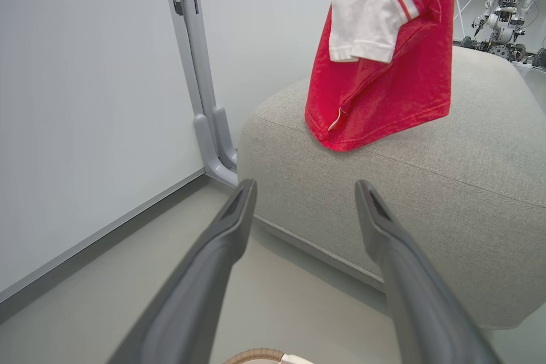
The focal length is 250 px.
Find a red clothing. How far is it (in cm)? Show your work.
Position in the image: (382, 97)
Opposite edges: (311, 75), (450, 75)
Size in the image = 450 - 311 = 139 px
Actual size ~ 19.4 cm
Depth = focal length * actual size / size in the image = 250 * 19.4 / 139 = 34.9 cm
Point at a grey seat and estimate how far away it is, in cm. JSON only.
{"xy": [472, 176], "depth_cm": 31.3}
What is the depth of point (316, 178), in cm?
39.5
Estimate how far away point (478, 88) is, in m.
0.498
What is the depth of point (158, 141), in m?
0.584
